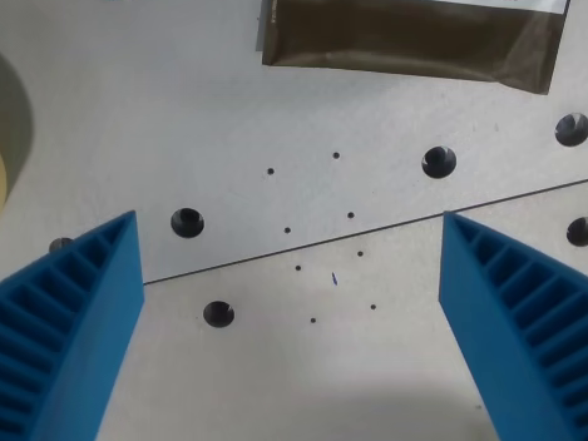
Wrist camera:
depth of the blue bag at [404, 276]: Not in this picture.
the grey metal table at [304, 412] depth value: 0.472 m.
point [577, 46] distance from lens: 0.380 m.
point [154, 351] vs point [246, 43] nearer: Point [246, 43].
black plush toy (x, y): Black plush toy not visible.
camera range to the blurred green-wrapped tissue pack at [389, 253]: Can't see any blurred green-wrapped tissue pack.
